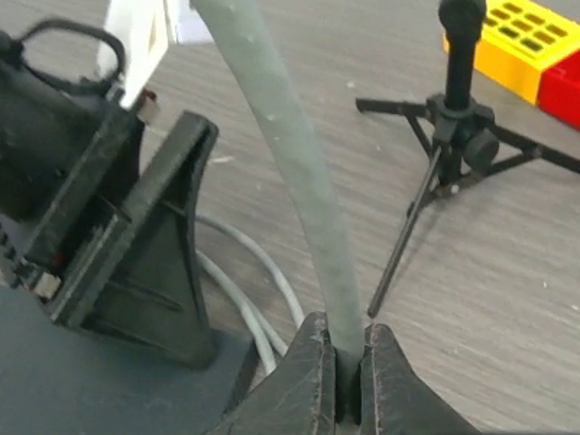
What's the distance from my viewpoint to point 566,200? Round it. 39 cm
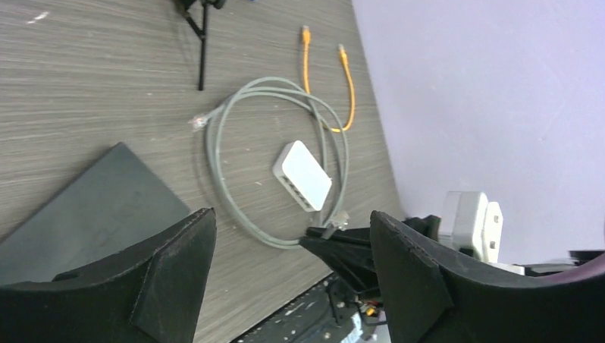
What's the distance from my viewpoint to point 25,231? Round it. 24 cm
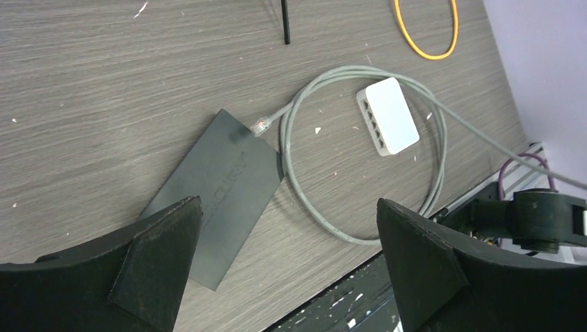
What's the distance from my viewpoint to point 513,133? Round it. 63 cm
